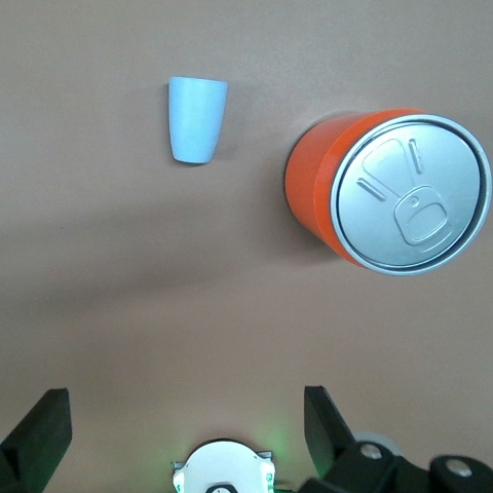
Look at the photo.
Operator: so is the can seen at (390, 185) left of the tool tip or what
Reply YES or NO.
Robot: NO
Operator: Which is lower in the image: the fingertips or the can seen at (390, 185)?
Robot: the fingertips
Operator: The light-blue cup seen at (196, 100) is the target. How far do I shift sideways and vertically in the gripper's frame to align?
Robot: left by 0.008 meters; up by 0.207 meters
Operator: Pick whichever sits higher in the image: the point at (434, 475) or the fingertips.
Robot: the fingertips
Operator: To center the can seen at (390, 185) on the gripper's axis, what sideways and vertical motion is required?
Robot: right by 0.189 meters; up by 0.095 meters
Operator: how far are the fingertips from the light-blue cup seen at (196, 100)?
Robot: 0.422 meters
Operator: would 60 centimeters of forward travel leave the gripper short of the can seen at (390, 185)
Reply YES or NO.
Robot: NO
